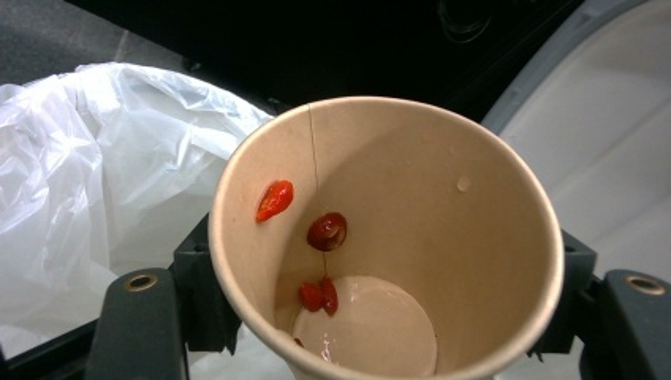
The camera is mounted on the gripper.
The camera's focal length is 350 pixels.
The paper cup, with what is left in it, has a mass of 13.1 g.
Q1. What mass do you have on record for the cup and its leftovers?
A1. The cup and its leftovers have a mass of 13.1 g.

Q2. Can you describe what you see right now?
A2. I'm looking down into a light brown paper cup between black gripper fingers, with a few small reddish pieces inside it and a translucent white plastic bag to the left.

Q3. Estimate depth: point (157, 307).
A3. ~0.06 meters

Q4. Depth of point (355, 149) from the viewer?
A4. ~0.10 meters

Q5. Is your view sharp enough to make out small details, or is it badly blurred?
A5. It's a little soft and grainy, but small details can still be made out.

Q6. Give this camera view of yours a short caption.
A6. Paper cup with red bits inside

